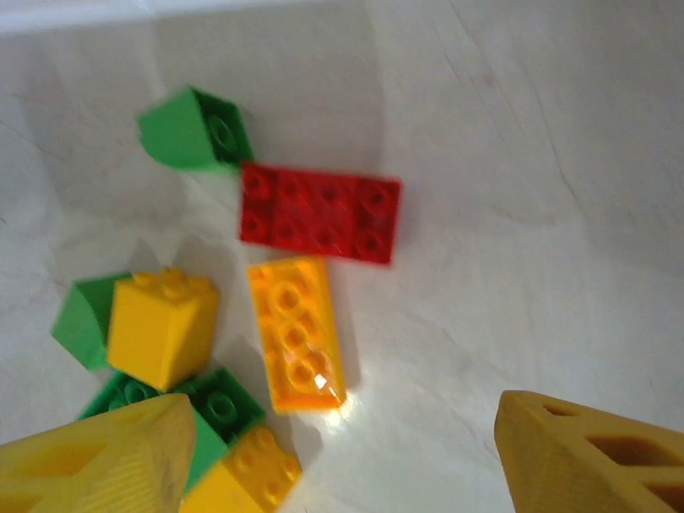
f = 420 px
Seen in this image, does the orange plate located at column 294, row 331 lie left or right of the gripper? left
Say whether the orange plate located at column 294, row 331 appears up or down from the red brick located at column 321, row 212 in the image. down
